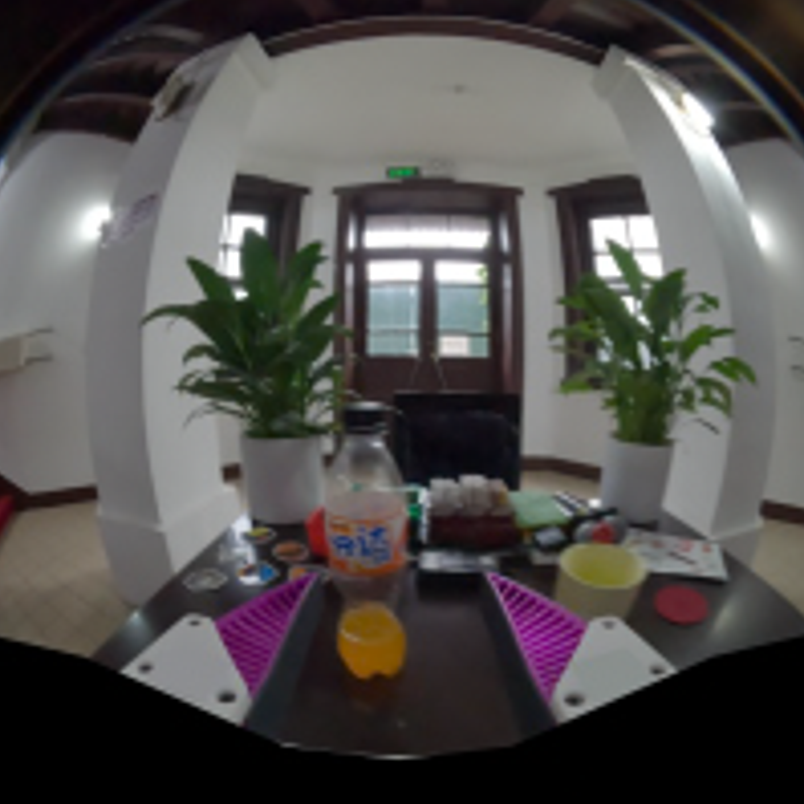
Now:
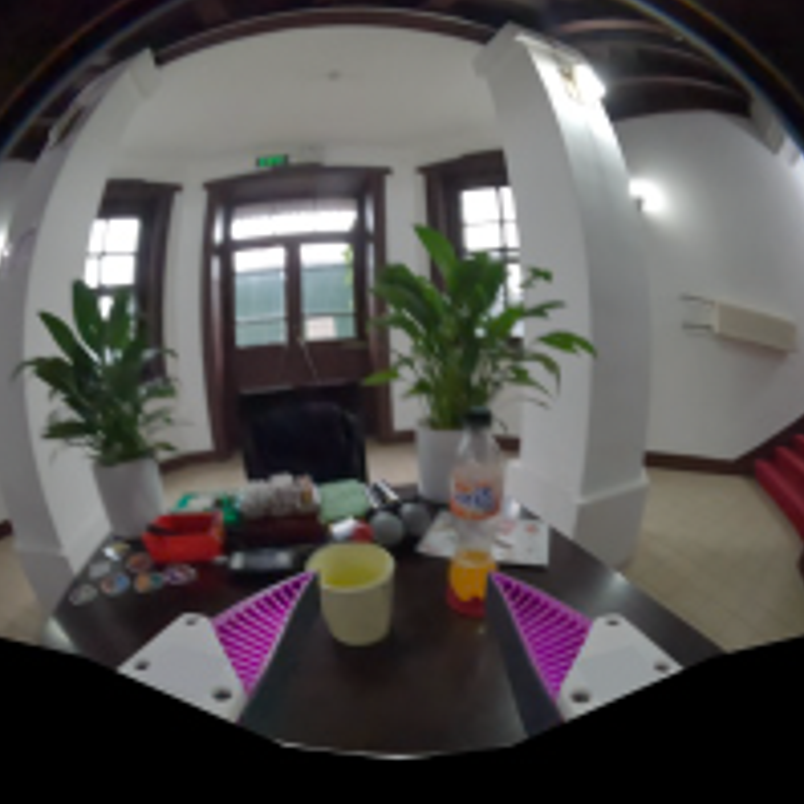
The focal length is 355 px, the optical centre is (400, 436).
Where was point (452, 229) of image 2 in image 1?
[585, 256]
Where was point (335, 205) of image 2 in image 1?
[468, 222]
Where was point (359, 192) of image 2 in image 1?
[492, 212]
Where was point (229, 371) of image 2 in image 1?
[359, 378]
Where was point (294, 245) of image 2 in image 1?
[428, 260]
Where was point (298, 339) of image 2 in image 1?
[432, 354]
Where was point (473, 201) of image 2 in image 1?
[602, 229]
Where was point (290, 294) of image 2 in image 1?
[424, 308]
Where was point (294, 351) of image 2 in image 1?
[427, 365]
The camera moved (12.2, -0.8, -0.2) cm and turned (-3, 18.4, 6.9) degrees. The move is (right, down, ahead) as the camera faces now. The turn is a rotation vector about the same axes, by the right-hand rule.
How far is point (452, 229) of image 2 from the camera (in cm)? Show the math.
Same point in image 1: (585, 256)
Lens distortion: too large to triangulate
Depth ≈ 376.0 cm
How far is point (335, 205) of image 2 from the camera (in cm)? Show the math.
Same point in image 1: (468, 222)
Lens distortion: too large to triangulate
Depth ≈ 365.1 cm
